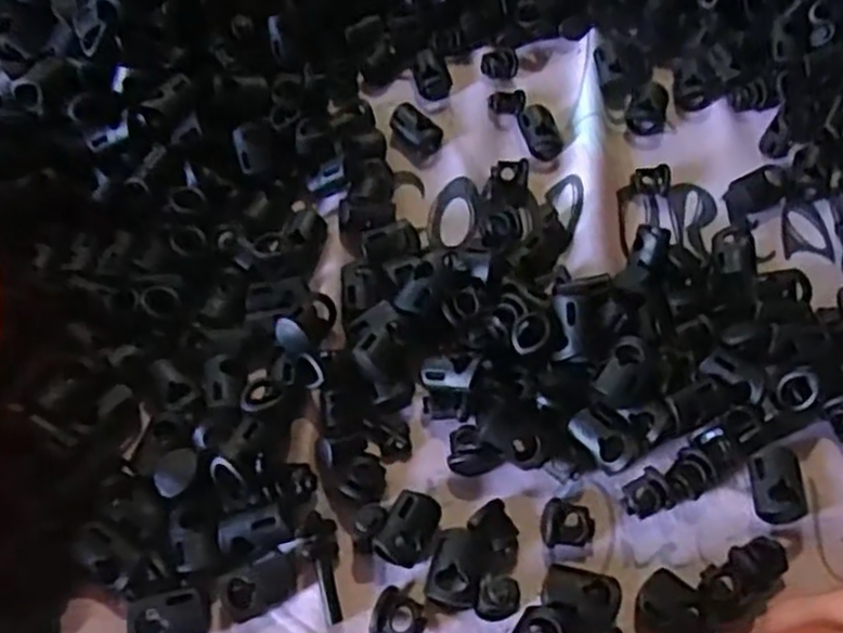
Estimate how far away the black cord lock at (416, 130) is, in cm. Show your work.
Endpoints: (392, 113), (439, 149)
Real size ≈ 2.2 cm
Size in pixels = sqrt((439 - 392)^2 + (149 - 113)^2) = 59 px
Focal length ≈ 790 px
Distance from the camera = focal length * real size / size in pixels = 790 * 2.2 / 59 = 29.5 cm
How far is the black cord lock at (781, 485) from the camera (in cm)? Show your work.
Endpoints: (770, 447), (784, 524)
Real size ≈ 2.3 cm
Size in pixels = sqrt((784 - 770)^2 + (524 - 447)^2) = 78 px
Distance from the camera = focal length * real size / size in pixels = 790 * 2.3 / 78 = 23.3 cm
